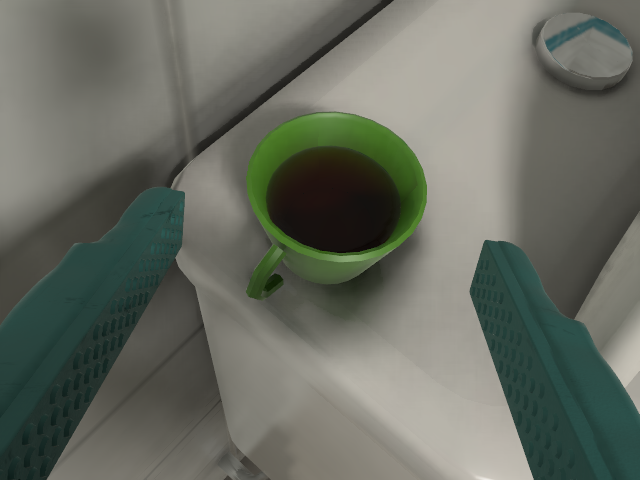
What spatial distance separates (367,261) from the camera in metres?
0.181

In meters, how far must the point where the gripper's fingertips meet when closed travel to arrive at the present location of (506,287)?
0.049

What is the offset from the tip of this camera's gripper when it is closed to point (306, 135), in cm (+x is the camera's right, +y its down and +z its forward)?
(-0.7, -3.5, 3.5)

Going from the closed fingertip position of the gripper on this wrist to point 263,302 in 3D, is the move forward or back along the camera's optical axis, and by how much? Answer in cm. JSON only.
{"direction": "forward", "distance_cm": 4.0}

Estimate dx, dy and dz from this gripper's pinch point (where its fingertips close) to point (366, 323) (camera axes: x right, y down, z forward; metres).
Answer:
(0.013, 0.027, 0.037)

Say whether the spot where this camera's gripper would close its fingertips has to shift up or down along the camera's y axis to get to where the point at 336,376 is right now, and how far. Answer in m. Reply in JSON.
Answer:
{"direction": "down", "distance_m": 0.044}

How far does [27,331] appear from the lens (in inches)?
3.92

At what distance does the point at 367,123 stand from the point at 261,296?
6.6 centimetres

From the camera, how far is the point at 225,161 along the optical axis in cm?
23.4

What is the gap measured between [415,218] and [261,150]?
0.171 ft

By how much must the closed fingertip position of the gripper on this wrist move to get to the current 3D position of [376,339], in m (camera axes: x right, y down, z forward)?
(0.016, 0.032, 0.035)

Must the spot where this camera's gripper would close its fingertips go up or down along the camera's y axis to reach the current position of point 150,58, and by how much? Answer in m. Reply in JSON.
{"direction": "up", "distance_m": 0.060}

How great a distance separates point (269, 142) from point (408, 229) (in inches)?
2.04

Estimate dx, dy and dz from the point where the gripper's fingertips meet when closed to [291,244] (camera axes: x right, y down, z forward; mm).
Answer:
(-11, 1, 8)

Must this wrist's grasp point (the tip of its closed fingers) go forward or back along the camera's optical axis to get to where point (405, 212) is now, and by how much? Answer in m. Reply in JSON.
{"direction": "forward", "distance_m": 0.025}

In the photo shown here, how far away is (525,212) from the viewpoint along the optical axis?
23.4cm

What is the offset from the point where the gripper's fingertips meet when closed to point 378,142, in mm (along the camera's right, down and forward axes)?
(16, -33, 35)

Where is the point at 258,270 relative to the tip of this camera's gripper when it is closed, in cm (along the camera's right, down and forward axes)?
(-2.1, 0.8, 1.1)

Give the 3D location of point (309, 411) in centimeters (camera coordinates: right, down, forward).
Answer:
(-0.5, 7.5, 26.8)

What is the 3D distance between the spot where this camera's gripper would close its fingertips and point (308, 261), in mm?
16
